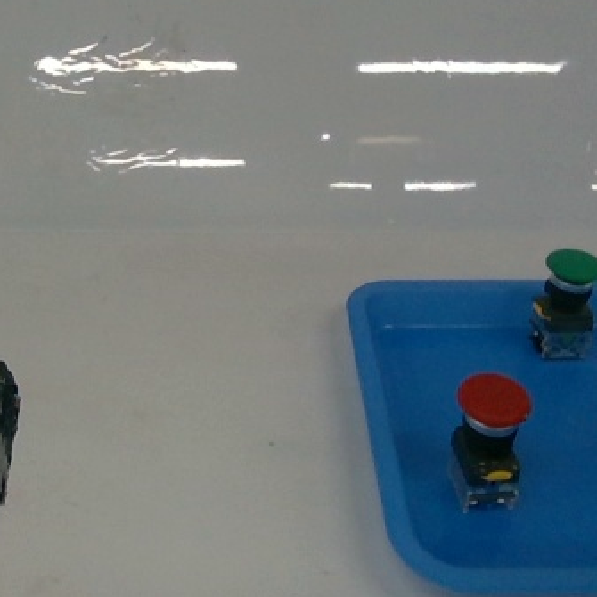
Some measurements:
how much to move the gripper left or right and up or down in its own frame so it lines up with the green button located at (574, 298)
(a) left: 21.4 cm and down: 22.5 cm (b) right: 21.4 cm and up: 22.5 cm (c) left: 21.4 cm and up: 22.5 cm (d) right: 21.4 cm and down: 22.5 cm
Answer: d
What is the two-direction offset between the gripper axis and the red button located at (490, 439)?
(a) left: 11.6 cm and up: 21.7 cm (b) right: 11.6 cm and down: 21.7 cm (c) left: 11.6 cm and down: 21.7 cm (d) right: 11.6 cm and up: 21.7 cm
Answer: b
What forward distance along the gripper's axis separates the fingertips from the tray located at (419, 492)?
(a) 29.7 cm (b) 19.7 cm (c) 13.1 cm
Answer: b
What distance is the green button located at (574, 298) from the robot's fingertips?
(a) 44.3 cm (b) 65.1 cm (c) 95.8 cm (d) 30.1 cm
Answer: a
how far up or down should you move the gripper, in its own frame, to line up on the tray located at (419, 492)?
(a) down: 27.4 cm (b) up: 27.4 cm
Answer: a
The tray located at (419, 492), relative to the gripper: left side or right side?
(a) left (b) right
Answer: b
